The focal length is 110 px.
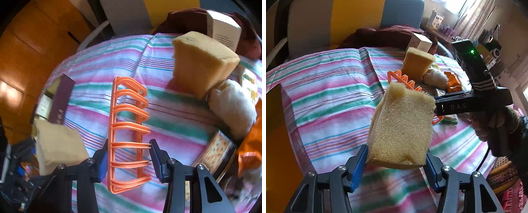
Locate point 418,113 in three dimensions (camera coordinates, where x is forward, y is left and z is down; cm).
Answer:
(9.3, -1.8, 0.6)

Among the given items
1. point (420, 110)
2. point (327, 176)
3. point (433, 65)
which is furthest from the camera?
point (433, 65)

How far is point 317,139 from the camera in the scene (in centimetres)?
14.5

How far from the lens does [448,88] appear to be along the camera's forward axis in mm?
298

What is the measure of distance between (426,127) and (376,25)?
34.96 inches

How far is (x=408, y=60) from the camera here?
0.269 meters

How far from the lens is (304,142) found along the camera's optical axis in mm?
133

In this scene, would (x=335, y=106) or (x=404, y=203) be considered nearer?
(x=404, y=203)

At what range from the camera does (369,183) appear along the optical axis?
130mm

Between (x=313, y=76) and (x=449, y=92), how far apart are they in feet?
1.228

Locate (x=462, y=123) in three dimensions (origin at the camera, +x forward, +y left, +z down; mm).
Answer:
(270, -185, 43)

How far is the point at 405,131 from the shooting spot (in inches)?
3.36

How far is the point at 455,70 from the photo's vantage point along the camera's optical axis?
0.471 metres

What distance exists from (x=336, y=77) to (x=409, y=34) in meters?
0.285

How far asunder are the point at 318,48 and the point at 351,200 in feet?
2.990

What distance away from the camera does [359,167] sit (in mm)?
74

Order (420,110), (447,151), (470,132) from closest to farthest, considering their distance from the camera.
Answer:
(420,110), (447,151), (470,132)

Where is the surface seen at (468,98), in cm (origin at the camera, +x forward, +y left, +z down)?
(11.3, -8.6, -1.2)

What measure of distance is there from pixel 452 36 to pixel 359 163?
156.4cm

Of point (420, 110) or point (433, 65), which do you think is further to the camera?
point (433, 65)

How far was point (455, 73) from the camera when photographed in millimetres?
458

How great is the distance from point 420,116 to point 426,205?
0.558 ft
